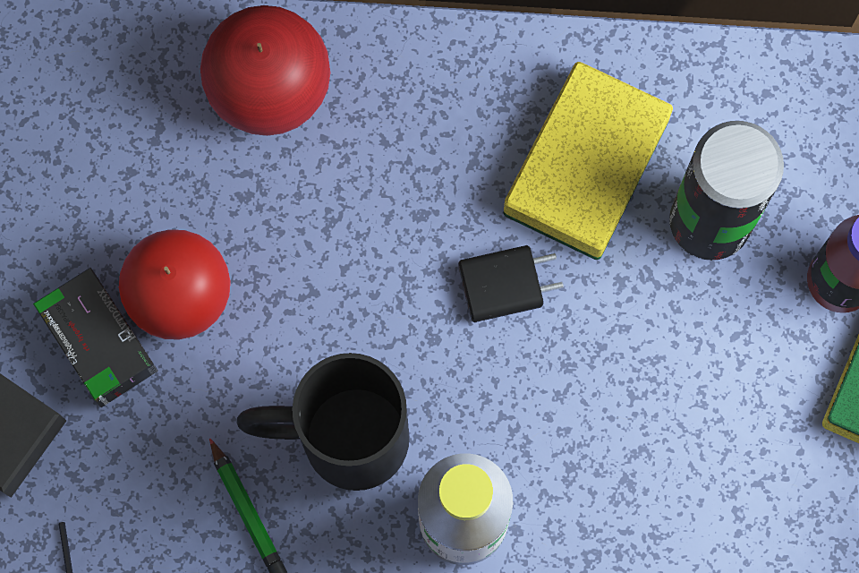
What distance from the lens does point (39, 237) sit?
52.18 inches

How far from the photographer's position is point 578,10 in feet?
6.637

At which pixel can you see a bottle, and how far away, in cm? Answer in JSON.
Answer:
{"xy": [464, 508], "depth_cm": 114.3}

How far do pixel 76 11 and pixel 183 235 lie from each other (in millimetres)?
193

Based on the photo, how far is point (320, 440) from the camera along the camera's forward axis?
1.290 m

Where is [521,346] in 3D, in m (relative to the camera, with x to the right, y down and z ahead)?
(0.058, 0.038, 1.307)

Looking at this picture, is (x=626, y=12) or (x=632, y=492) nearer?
(x=632, y=492)

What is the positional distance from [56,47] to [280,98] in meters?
0.176

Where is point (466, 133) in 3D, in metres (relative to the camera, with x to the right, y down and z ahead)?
(0.024, -0.099, 1.340)

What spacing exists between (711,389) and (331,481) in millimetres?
247

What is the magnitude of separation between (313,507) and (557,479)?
0.153m

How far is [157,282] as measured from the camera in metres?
1.254

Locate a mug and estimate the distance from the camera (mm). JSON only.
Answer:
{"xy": [342, 421], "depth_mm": 1293}

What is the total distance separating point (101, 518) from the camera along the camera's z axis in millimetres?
1284

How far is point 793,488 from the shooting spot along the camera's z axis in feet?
4.218

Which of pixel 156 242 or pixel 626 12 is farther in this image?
pixel 626 12

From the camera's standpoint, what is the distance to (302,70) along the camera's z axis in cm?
128.0

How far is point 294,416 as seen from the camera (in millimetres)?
1190

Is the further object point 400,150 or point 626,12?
point 626,12
